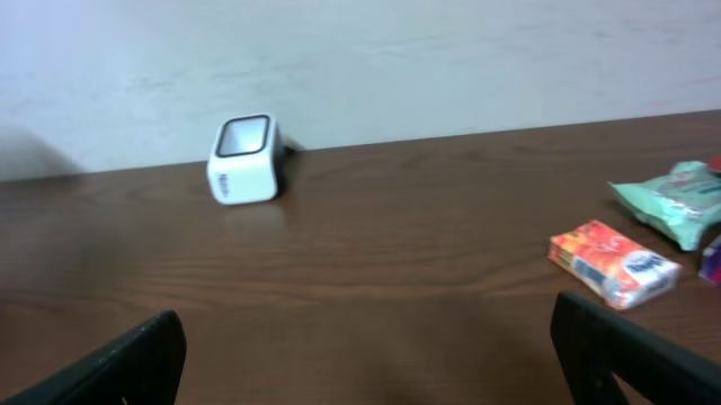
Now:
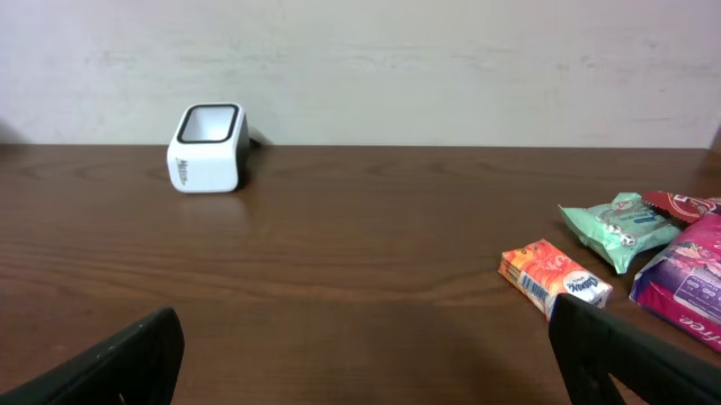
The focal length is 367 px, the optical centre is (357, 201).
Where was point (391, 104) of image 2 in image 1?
[420, 96]
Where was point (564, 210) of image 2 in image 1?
[616, 187]
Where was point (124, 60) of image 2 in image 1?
[161, 85]
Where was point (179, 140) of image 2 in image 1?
[217, 154]
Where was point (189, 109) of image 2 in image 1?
[224, 124]
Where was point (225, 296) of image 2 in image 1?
[274, 301]
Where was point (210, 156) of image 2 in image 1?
[247, 168]
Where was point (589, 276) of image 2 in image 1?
[651, 255]
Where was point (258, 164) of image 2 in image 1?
[294, 170]
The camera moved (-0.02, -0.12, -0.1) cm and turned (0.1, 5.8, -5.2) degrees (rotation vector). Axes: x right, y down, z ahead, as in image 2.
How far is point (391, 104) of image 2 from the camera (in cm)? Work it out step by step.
Match in image 1: (420, 96)
Lens distortion: small
With the camera's turn undone = (420, 96) rotated by (-0.1, -5.8, 5.2) degrees = (391, 102)
Shift in y = 102 - 104 = -2 px, too small to triangulate
Depth ≈ 57.5 cm
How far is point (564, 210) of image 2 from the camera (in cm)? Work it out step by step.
Match in image 1: (616, 187)
Lens distortion: small
With the camera's turn undone = (616, 187) rotated by (-0.1, -5.8, 5.2) degrees = (564, 209)
Shift in y = 209 - 210 = -1 px, too small to triangulate
Depth ≈ 38.5 cm
